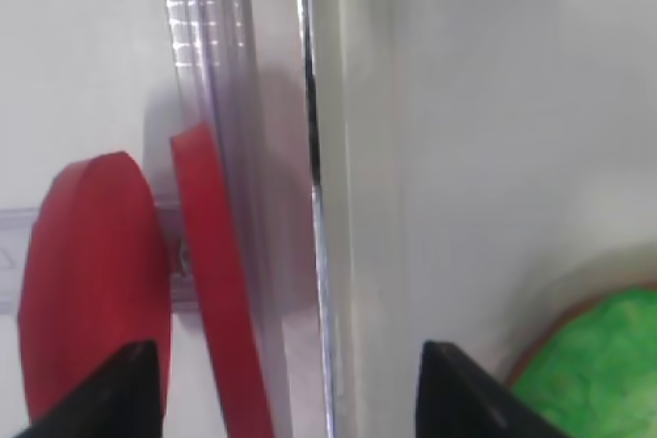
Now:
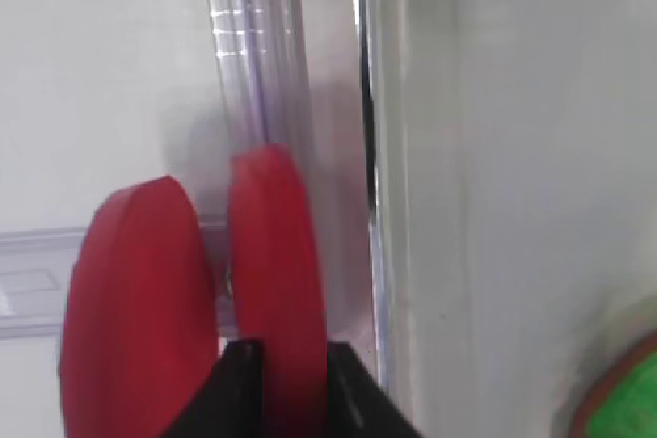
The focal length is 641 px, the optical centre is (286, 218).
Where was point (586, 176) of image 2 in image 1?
[510, 161]
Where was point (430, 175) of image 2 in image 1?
[371, 159]
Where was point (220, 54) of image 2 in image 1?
[176, 44]
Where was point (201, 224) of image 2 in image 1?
[156, 203]
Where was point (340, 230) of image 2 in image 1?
[288, 211]
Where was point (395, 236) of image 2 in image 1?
[339, 217]
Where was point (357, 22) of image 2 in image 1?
[300, 12]
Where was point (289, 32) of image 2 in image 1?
[239, 23]
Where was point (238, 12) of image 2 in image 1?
[191, 3]
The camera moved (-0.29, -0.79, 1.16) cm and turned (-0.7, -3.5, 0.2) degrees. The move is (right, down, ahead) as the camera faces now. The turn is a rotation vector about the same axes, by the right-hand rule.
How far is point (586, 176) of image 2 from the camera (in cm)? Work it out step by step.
Same point in image 1: (510, 161)
Lens distortion: small
Without the rotation = (510, 161) rotated by (0.7, 3.5, -0.2) degrees = (555, 151)
Parallax in x = 555 - 586 = -31 px
Pixels from centre = 555 - 286 = 269 px
Depth = (focal length * move right - pixels from centre * move ahead) / parallax = (641 * (-0.29) - 269 * 1.16) / (-31) = (-185.89 - 312.04) / (-31) = -497.93 / (-31) = 16.1 cm
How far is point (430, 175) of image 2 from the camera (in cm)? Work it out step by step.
Same point in image 1: (371, 159)
Lens distortion: small
Without the rotation = (371, 159) rotated by (0.7, 3.5, -0.2) degrees = (411, 150)
Parallax in y = 150 - 175 = -25 px
Pixels from centre = 150 - 218 = -68 px
Depth = (focal length * move down - pixels from centre * move ahead) / parallax = (641 * (-0.79) - (-68) * 1.16) / (-25) = (-506.39 - (-78.88)) / (-25) = -427.51 / (-25) = 17.1 cm
